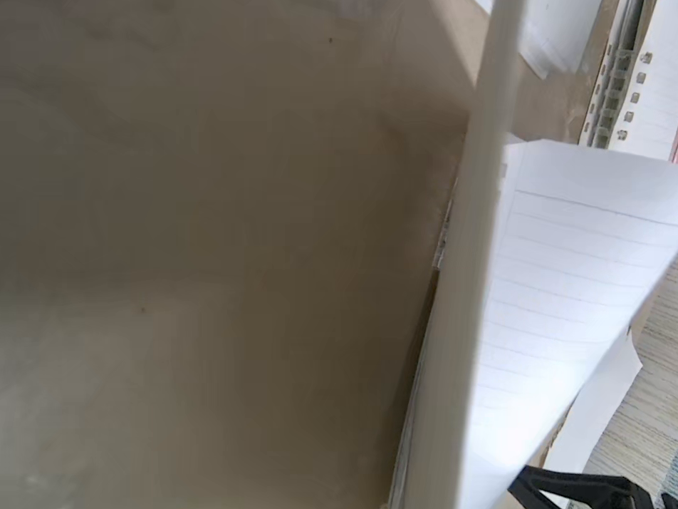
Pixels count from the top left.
farther of the point at <623, 482> and the point at <346, 230>: the point at <623, 482>
distant one of the point at <306, 125>, the point at <69, 5>: the point at <306, 125>
the point at <127, 304> camera range: 11 cm
lens-to-point at <273, 229> distance: 13 cm
